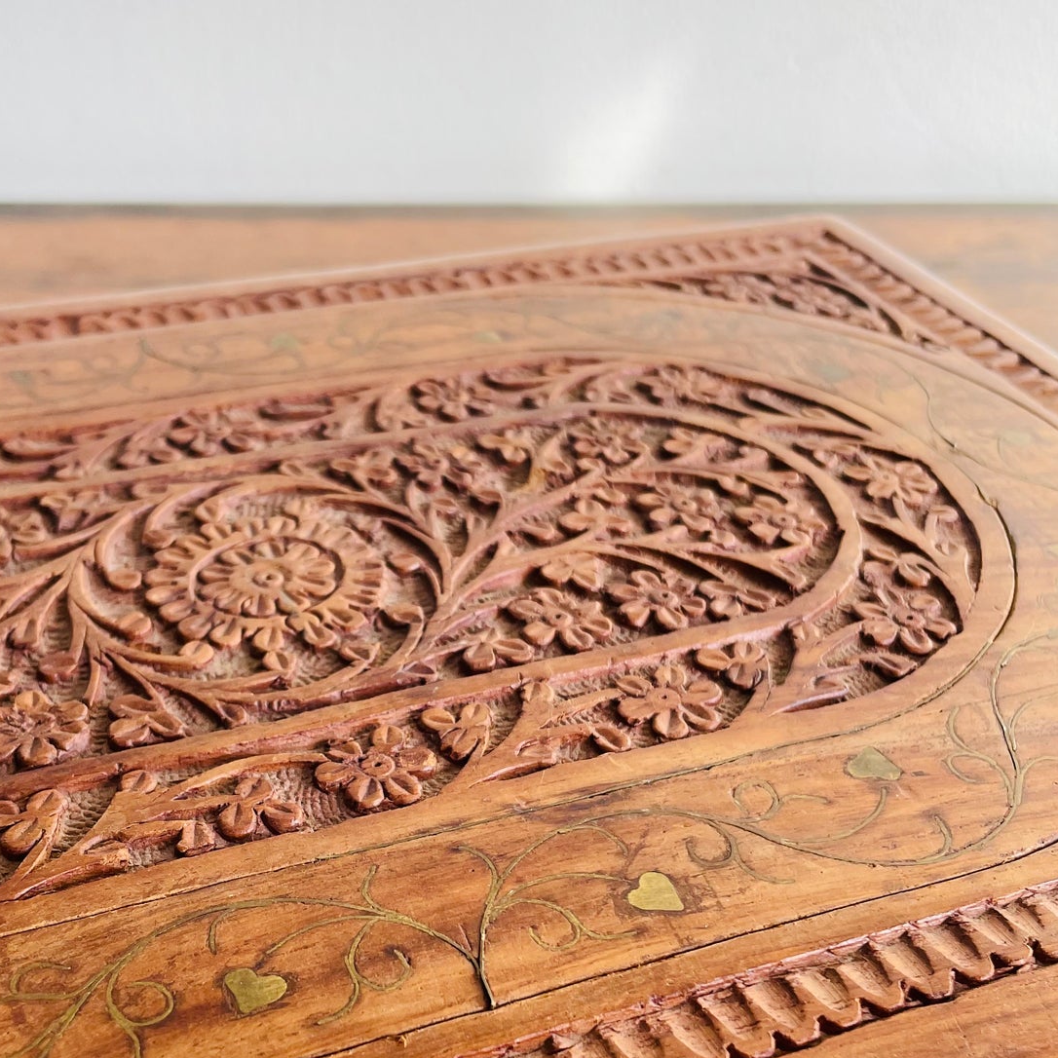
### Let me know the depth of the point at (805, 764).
Around 34.2cm.

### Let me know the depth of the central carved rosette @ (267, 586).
Around 37.6cm.

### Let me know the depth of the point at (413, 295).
Around 47.5cm.

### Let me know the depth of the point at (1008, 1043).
Around 30.3cm.

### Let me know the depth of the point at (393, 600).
Around 37.6cm.

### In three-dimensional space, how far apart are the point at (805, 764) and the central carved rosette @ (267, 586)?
It's about 9.5cm.

